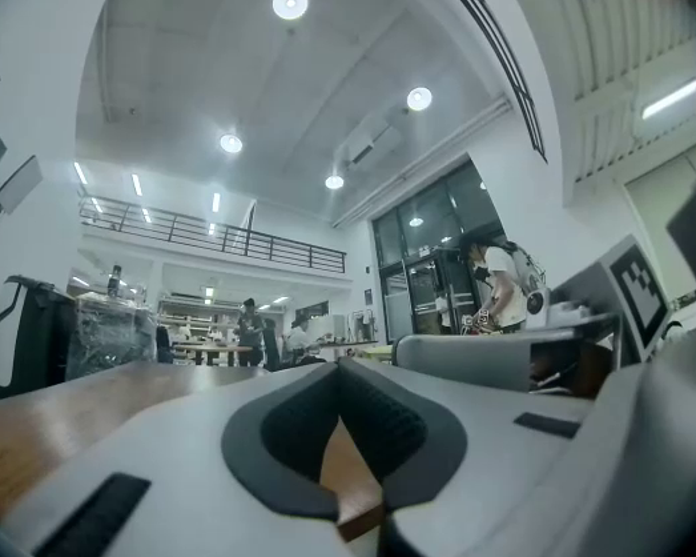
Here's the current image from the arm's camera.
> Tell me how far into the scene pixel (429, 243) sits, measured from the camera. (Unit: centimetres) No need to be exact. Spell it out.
Five hundred nine centimetres
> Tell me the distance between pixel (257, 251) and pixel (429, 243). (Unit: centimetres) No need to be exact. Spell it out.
Four hundred seventy-one centimetres
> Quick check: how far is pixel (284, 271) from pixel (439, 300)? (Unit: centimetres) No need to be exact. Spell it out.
Four hundred thirteen centimetres
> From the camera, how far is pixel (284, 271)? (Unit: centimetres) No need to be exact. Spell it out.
Five hundred forty-four centimetres
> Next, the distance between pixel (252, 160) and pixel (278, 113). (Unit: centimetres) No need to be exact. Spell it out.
One hundred sixty-six centimetres
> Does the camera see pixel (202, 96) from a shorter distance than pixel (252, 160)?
Yes
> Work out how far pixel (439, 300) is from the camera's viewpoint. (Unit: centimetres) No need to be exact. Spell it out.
Four hundred sixty-two centimetres
